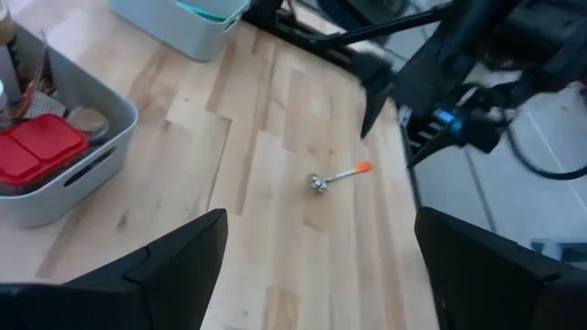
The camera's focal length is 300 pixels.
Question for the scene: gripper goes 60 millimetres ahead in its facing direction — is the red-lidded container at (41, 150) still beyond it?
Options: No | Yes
Yes
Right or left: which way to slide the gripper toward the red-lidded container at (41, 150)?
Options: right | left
left
